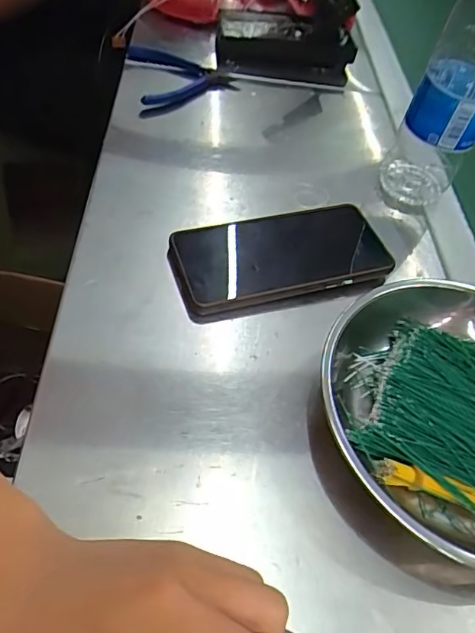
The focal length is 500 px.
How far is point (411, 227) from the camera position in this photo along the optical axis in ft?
1.669

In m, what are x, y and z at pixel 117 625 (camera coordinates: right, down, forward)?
(-0.041, 0.106, 0.172)

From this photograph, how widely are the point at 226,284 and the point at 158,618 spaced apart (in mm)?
227

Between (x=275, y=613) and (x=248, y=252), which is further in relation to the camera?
(x=248, y=252)

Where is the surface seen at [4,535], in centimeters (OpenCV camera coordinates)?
(-9.8, 9.3, 21.2)

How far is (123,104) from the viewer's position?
526 millimetres

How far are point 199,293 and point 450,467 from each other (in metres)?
0.193

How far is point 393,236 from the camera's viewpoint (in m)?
0.518

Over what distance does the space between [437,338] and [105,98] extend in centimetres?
74.6

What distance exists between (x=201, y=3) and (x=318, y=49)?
0.159m

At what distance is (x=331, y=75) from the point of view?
614 millimetres

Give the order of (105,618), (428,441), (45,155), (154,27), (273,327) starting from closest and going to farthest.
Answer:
1. (105,618)
2. (428,441)
3. (273,327)
4. (154,27)
5. (45,155)

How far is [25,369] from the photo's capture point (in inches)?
41.07

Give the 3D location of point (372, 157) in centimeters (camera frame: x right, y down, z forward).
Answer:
(13.4, -15.9, 50.3)

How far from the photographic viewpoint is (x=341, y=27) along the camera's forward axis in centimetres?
62.6

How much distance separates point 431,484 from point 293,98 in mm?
502

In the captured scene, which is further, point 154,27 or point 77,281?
point 154,27

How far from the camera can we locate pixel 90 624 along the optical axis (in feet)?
0.569

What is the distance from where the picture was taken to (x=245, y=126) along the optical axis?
64.1 centimetres

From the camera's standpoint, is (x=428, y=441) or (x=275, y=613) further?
(x=428, y=441)

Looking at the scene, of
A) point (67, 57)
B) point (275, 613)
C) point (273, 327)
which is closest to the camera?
point (275, 613)

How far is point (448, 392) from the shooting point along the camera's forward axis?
0.317 m

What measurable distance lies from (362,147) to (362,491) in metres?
0.345
